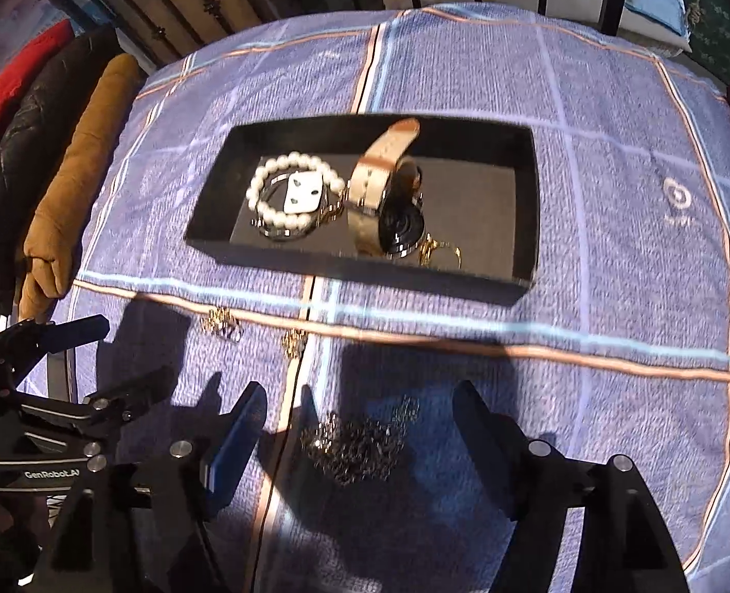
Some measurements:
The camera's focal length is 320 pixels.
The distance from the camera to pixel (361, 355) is 17.3 cm.
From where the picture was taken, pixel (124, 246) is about 24.6 cm away.
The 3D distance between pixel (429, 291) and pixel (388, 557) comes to 15.1 cm.
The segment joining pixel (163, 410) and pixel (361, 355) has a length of 15.4 cm.
